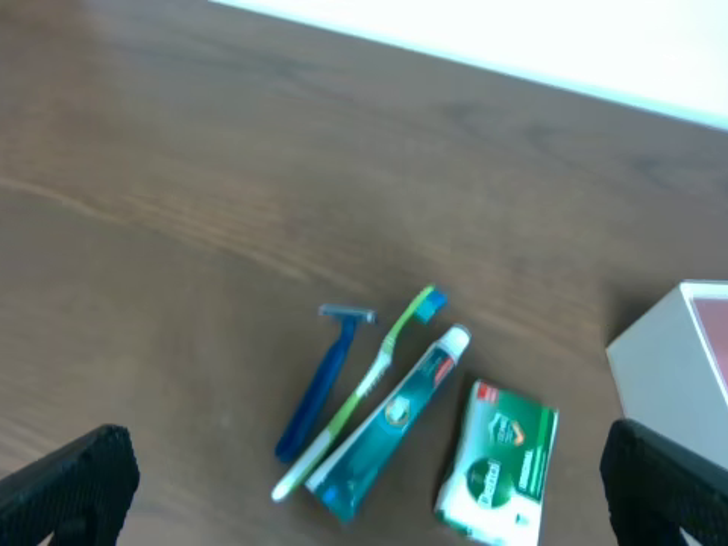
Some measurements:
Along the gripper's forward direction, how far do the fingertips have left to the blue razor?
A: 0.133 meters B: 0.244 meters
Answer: B
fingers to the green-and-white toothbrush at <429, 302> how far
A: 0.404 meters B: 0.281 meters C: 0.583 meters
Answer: B
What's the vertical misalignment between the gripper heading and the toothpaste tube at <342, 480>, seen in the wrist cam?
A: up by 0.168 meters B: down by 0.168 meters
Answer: B
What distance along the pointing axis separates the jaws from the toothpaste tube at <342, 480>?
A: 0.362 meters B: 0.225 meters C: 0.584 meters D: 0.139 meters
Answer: D
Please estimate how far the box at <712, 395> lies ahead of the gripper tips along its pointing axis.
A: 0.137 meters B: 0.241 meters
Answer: A
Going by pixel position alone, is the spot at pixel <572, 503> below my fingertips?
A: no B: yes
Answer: B
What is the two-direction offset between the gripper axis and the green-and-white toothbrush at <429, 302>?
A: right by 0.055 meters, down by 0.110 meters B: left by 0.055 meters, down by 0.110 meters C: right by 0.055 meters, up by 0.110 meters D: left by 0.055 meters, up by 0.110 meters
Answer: A
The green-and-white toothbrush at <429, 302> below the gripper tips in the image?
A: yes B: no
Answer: B
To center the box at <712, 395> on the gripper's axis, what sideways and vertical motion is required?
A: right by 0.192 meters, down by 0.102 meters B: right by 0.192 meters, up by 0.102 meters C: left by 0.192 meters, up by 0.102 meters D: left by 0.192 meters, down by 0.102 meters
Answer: A
